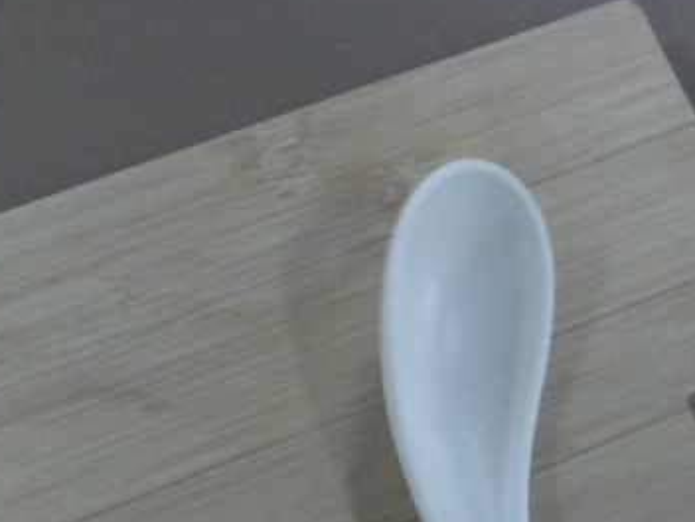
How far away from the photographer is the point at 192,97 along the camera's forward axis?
8.35 inches

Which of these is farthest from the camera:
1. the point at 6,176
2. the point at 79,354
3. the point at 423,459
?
the point at 6,176

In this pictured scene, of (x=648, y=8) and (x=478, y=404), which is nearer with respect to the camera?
(x=478, y=404)

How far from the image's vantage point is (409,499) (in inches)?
6.63

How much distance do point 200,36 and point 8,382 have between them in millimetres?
88

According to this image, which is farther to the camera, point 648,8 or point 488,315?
point 648,8

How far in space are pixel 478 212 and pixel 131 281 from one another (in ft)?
0.226

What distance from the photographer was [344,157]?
0.189 meters

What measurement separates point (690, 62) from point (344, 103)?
8.2 cm

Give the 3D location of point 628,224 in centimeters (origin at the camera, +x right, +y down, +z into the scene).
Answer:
(5.7, -0.7, 18.1)

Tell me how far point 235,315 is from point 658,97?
0.323 feet

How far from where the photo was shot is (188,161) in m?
0.191

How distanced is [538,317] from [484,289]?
1.1 cm

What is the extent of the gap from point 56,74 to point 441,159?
0.092 meters

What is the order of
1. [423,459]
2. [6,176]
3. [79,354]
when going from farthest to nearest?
[6,176] > [79,354] > [423,459]

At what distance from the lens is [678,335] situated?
0.568 ft

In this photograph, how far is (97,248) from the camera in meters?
0.187

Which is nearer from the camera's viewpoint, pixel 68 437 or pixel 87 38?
pixel 68 437

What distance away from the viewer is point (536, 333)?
16.7 cm

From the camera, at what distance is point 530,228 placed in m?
0.171

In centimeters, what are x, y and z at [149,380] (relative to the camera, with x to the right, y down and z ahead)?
(-3.7, 2.3, 17.8)

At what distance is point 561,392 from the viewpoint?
172mm

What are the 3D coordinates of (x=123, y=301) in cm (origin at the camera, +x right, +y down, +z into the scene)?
(-4.3, 0.8, 18.3)
